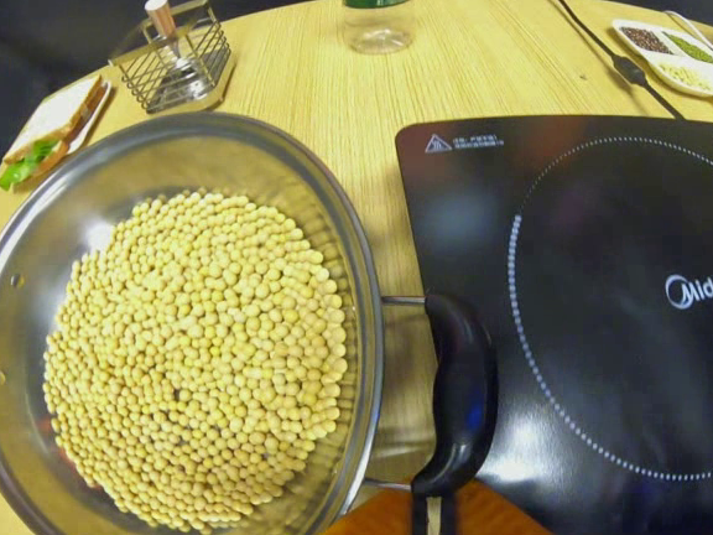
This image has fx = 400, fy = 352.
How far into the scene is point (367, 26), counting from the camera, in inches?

10.4 in

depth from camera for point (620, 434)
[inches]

4.2 in

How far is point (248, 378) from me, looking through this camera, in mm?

177 mm

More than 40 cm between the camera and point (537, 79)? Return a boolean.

false

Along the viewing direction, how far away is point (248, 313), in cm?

19.0 cm

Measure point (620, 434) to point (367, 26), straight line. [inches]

13.5 in

